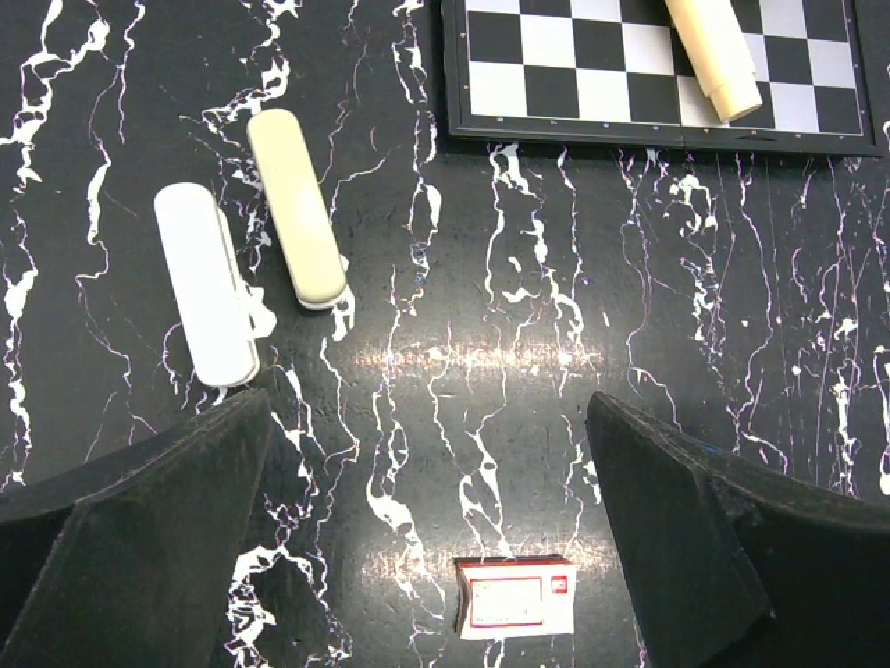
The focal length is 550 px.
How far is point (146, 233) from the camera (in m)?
0.314
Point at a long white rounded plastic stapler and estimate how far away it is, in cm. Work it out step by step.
Position in the image: (209, 288)
Edges: (182, 183), (232, 386)
Apparent span = √((232 - 182)² + (386 - 183)²) = 209 px
Physical span ≈ 10.4 cm
Depth = focal length × physical span / apparent span = 550 × 10.4 / 209 = 27.4 cm
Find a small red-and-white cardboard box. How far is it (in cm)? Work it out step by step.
Position in the image: (520, 597)
Edges: (461, 600), (574, 596)
Apparent span = √((574 - 461)² + (600 - 596)²) = 113 px
Physical span ≈ 6.6 cm
Depth = focal length × physical span / apparent span = 550 × 6.6 / 113 = 32.1 cm
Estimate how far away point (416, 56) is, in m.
0.357
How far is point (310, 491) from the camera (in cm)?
31.0
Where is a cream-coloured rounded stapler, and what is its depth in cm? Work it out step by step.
Position in the image: (295, 198)
Edges: (268, 109), (327, 306)
Apparent span = √((327 - 268)² + (306 - 109)²) = 206 px
Physical span ≈ 10.8 cm
Depth = focal length × physical span / apparent span = 550 × 10.8 / 206 = 28.8 cm
